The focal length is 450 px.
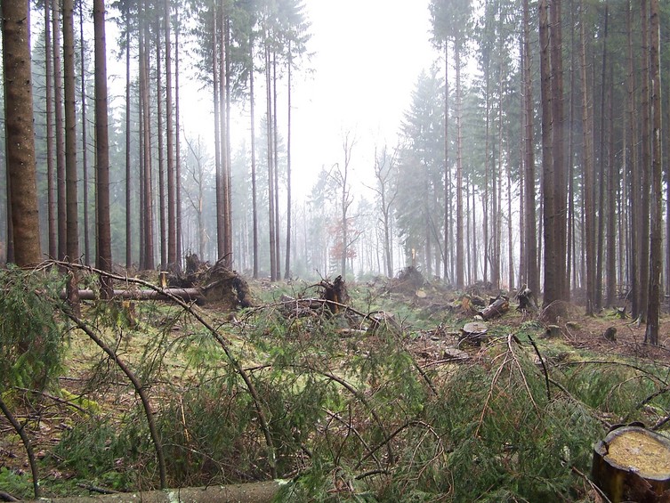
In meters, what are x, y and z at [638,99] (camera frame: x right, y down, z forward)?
(12.11, -6.07, 17.48)

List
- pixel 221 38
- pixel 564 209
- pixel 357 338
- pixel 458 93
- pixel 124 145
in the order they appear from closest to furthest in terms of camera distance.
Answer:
pixel 357 338 → pixel 564 209 → pixel 221 38 → pixel 458 93 → pixel 124 145

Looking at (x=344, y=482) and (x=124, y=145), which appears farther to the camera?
(x=124, y=145)

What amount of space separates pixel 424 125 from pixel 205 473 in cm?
3377

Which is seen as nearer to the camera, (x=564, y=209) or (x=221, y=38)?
(x=564, y=209)

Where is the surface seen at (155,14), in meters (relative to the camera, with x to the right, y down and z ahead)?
(-7.73, -10.20, 19.49)

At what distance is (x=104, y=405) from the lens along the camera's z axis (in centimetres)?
499

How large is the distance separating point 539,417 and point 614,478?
49cm

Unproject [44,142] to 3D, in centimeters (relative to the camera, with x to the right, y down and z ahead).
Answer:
(-2118, -791, 3320)

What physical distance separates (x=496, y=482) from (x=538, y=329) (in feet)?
33.3

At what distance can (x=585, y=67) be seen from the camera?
1583 cm

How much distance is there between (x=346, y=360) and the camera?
11.7ft

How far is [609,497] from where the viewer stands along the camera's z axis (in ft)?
7.94

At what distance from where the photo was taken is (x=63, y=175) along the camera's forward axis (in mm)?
18981

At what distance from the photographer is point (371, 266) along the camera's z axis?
6693 centimetres

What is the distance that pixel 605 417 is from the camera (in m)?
3.52

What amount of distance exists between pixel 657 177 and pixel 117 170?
40.6 meters

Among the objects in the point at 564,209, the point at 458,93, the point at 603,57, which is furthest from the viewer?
the point at 458,93

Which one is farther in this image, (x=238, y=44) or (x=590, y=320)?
(x=238, y=44)

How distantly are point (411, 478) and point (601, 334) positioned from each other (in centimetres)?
1053

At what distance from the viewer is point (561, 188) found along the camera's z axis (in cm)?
1138

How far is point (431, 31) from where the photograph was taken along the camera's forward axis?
25579 millimetres

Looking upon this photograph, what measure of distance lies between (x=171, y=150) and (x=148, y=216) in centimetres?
311
